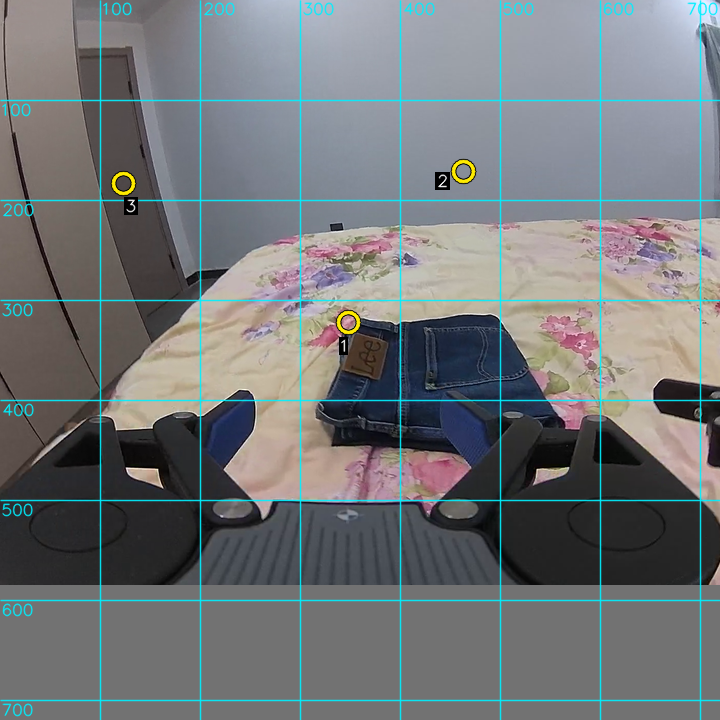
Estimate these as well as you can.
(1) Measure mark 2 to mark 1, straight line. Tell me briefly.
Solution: Close to 1.70 m.
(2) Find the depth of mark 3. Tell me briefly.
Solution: About 2.36 m.
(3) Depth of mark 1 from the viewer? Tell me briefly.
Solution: 0.68 m from the camera.
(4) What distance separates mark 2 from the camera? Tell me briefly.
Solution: Roughly 2.08 m.
